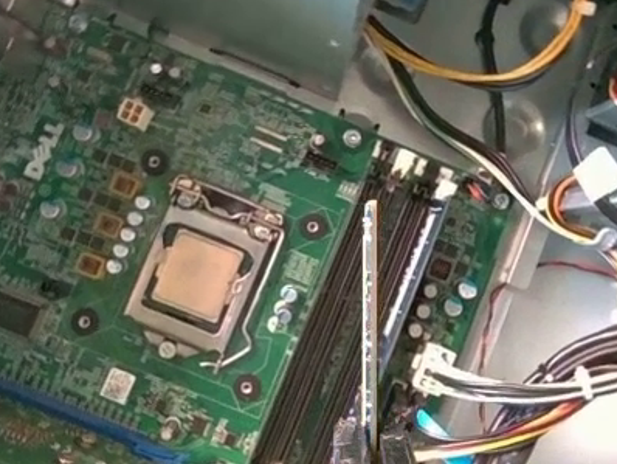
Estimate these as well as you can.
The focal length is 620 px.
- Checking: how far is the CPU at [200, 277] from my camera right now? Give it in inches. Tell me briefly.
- The CPU at [200, 277] appears at a camera distance of 10.5 inches.
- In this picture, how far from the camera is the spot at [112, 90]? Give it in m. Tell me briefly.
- The spot at [112, 90] has a depth from the camera of 0.274 metres.
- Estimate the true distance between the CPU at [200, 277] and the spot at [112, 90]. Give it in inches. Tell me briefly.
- distance from the CPU at [200, 277] to the spot at [112, 90] is roughly 3.6 inches
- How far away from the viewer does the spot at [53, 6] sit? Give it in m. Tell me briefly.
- Along the camera's viewing axis, the spot at [53, 6] is 0.274 metres out.
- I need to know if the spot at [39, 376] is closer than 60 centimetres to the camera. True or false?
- True
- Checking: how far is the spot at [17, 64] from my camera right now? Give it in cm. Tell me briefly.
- Along the camera's viewing axis, the spot at [17, 64] is 26.9 centimetres out.
